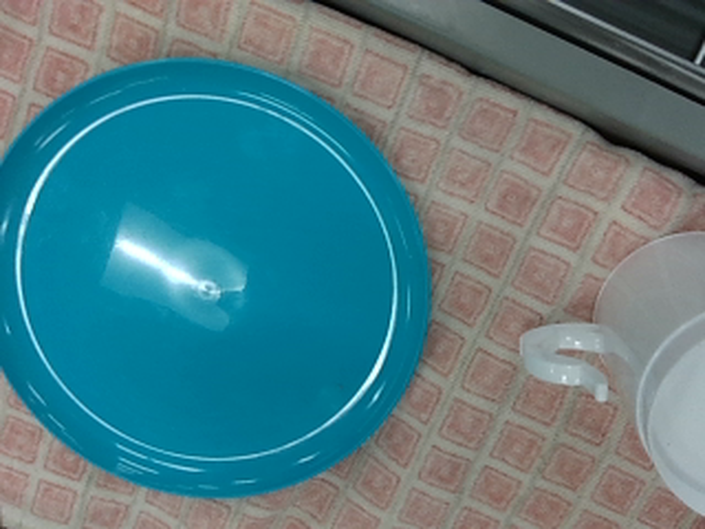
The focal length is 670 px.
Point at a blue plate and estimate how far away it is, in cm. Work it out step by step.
Location: (214, 272)
Opposite edges: (214, 62), (214, 494)
Size in the image = 494 - 62 = 432 px
True size ≈ 17.4 cm
Distance from the camera = focal length * true size / size in the image = 670 * 17.4 / 432 = 27.0 cm
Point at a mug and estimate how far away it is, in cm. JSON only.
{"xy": [646, 331], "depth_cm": 21.0}
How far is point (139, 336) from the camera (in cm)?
27.5
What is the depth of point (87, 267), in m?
0.27
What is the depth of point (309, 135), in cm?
25.3
